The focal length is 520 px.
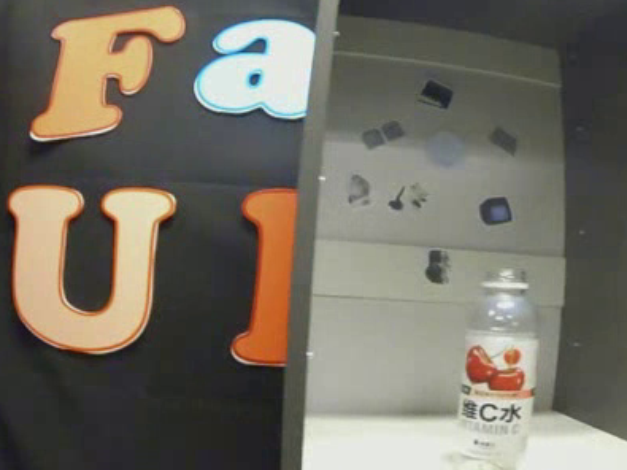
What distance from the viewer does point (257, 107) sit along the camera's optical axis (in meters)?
0.86

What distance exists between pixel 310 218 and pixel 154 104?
2.082 feet

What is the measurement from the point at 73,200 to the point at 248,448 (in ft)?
1.81

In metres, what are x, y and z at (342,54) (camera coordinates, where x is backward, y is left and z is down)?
(-0.693, -0.037, -0.297)

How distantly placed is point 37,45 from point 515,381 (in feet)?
3.46

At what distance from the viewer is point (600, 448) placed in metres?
0.42

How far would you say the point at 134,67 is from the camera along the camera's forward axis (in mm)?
865

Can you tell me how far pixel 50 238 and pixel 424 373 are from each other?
2.154 ft

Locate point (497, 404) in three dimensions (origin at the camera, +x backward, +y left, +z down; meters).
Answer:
(-0.373, -0.149, 0.156)

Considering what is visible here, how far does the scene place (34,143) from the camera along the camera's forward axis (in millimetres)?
829

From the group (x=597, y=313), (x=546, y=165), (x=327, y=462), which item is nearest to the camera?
(x=327, y=462)

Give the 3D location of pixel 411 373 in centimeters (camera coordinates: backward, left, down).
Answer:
(-62.8, -12.7, 20.5)

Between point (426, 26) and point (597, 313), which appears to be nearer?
point (597, 313)

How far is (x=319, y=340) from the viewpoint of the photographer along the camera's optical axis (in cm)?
63.3

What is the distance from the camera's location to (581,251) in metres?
0.60

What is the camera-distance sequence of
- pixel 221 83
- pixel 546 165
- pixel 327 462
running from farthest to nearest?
pixel 221 83 > pixel 546 165 > pixel 327 462

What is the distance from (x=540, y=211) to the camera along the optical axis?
66.3cm

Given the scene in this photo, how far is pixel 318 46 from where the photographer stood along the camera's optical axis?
360 millimetres

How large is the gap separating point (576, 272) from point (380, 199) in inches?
11.30

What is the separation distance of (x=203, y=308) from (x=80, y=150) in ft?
1.29

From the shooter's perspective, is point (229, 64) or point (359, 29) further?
point (229, 64)

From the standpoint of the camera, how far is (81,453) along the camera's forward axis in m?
0.75

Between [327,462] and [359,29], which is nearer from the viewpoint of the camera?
[327,462]
